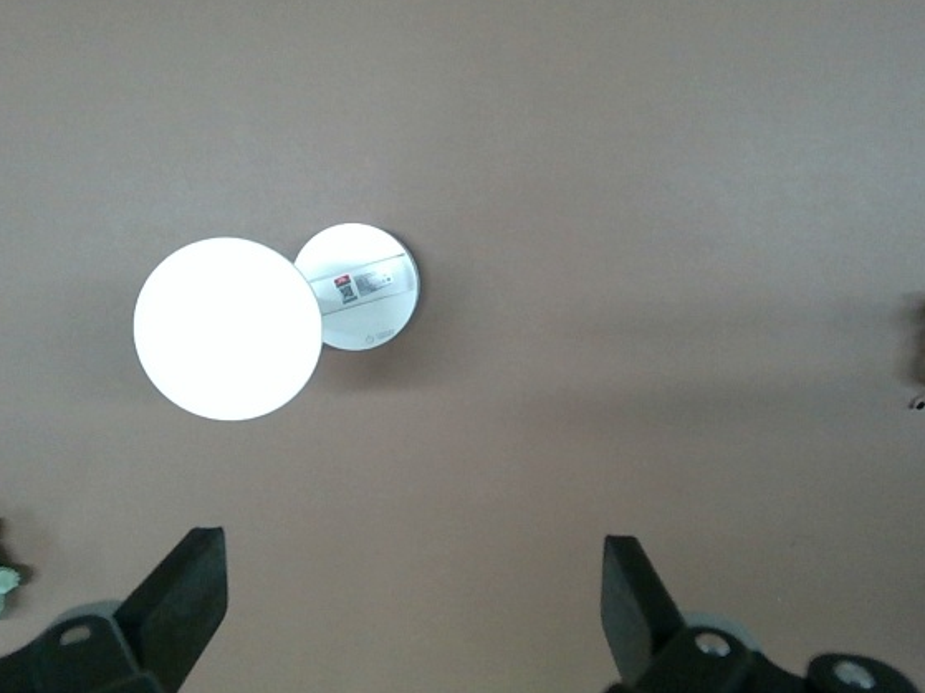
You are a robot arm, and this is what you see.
<question>I'd like to know the width of the white round disc near (x=227, y=318). I need it in centimetres. Round it. Number only.</question>
<answer>12</answer>
<question>Looking at this photo, what's the depth of the white round disc near (x=227, y=318), in centimetres? Round it. Number only.</question>
<answer>41</answer>
